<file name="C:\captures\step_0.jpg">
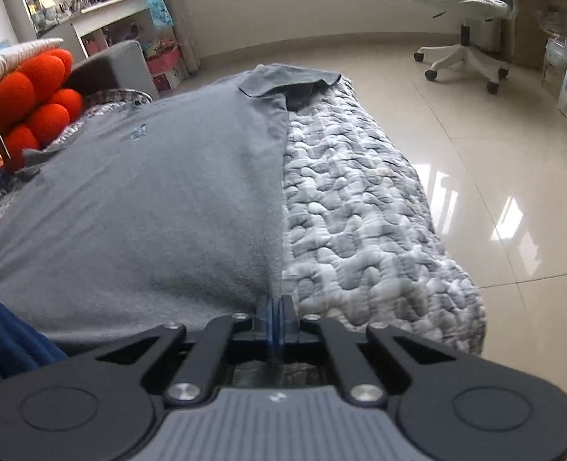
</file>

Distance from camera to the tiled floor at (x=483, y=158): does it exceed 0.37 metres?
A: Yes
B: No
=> A
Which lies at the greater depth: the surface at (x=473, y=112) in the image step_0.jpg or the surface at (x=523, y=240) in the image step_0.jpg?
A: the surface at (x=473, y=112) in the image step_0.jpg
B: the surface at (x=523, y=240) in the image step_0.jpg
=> A
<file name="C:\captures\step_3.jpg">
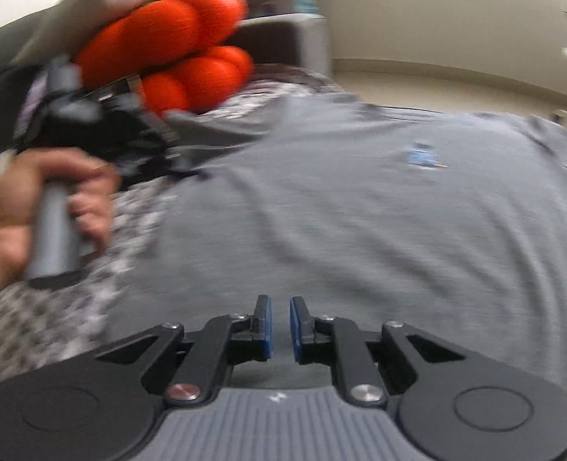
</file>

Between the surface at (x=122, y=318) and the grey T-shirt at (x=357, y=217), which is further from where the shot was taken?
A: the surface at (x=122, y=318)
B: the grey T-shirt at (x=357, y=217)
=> B
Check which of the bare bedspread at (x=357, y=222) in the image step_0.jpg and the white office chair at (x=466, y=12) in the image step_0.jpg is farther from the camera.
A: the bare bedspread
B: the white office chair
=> B
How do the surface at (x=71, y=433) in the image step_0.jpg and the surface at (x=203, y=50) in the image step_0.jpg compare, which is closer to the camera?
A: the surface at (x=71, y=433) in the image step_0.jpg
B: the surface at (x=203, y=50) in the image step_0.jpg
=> A
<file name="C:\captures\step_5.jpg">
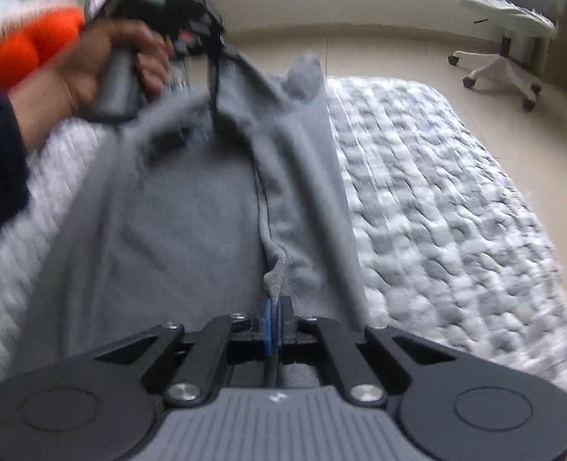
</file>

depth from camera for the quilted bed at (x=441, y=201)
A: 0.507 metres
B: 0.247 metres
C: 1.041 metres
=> B
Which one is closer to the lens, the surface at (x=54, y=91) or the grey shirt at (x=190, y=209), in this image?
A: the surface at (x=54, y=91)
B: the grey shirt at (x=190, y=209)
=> A
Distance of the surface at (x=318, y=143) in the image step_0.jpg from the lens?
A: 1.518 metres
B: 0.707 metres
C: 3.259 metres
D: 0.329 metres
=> D
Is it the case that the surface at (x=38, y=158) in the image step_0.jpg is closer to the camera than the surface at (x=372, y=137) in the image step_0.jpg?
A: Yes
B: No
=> B
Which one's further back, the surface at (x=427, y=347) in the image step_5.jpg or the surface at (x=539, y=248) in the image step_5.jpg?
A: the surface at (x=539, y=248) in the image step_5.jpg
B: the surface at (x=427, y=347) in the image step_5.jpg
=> A
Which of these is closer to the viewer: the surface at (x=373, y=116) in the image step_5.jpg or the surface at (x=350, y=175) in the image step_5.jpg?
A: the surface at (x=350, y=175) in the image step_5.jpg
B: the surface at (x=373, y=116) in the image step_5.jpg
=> A
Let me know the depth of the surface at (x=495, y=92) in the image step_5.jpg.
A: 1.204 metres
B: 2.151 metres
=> A
